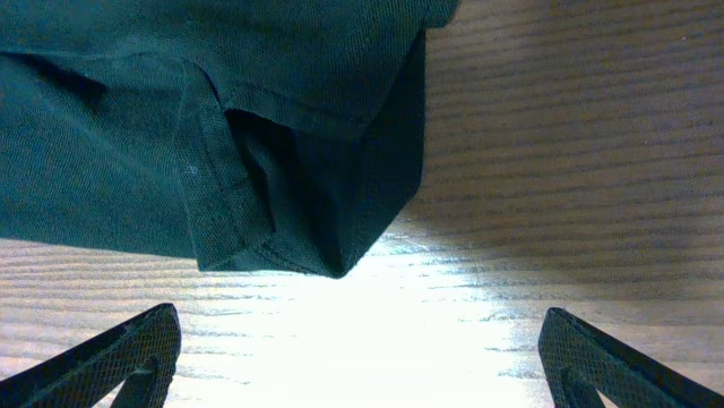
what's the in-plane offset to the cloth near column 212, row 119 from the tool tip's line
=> I'd say 5.0 centimetres to the left and 4.5 centimetres up.
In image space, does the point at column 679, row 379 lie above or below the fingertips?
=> In the picture, the point at column 679, row 379 is below the fingertips.
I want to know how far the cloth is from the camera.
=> Depth: 12.5 centimetres.
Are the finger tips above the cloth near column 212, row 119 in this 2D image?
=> No.
